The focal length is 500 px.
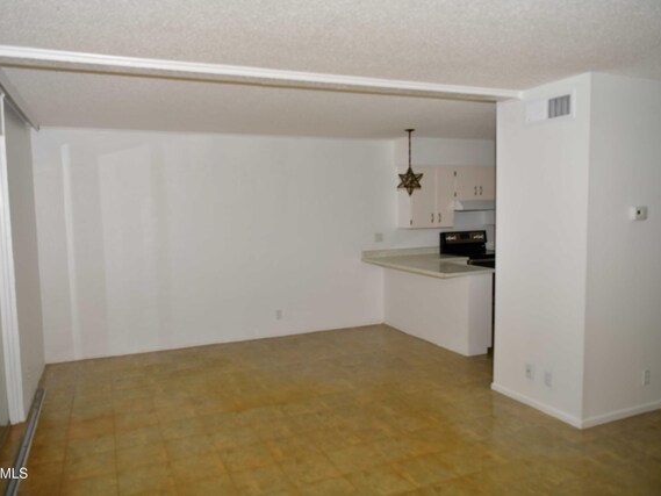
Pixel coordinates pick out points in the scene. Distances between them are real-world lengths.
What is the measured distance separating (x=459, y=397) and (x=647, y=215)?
1.94m

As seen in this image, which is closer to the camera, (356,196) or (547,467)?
(547,467)

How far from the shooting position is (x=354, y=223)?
6.40 m

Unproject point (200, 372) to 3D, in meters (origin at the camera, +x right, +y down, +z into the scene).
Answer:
(-1.26, 1.20, 4.75)

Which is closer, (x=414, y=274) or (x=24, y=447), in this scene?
(x=24, y=447)

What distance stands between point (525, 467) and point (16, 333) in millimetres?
3545

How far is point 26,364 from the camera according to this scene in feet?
12.4

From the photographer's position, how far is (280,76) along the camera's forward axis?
3.08 metres

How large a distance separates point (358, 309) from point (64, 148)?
12.7ft

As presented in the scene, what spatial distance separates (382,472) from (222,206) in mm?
3601

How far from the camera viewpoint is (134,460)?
3.09m

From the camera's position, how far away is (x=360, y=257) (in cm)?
646

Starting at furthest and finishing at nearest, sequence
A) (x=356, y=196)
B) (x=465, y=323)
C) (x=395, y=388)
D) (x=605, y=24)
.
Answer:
(x=356, y=196) → (x=465, y=323) → (x=395, y=388) → (x=605, y=24)

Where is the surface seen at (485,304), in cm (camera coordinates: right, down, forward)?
(161, 59, 522)

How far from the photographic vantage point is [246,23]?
226cm

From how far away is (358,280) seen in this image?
6.47 meters

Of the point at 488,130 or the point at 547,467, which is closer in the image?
the point at 547,467

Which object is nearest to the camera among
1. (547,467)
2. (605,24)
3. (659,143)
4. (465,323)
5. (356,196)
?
(605,24)

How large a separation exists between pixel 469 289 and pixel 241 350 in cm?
255

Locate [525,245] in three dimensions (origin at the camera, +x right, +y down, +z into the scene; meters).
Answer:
(1.49, -0.02, 3.82)

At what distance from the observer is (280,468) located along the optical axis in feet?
9.81

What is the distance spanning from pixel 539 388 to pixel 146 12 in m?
3.56

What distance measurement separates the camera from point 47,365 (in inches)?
195
